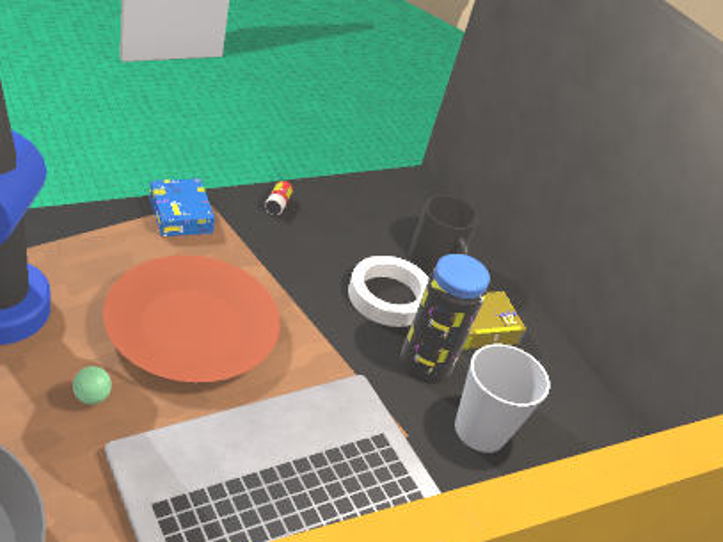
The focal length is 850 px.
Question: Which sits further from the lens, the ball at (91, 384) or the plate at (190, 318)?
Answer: plate

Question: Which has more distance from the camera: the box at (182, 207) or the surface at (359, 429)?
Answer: box at (182, 207)

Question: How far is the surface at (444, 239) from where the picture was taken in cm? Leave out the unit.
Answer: 112.1

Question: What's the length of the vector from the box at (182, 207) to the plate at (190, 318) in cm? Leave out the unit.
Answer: 18.4

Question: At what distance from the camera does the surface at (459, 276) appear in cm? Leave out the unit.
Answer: 93.1

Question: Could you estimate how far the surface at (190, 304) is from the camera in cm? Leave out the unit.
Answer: 101.5

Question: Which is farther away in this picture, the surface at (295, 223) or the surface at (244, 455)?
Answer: surface at (295, 223)

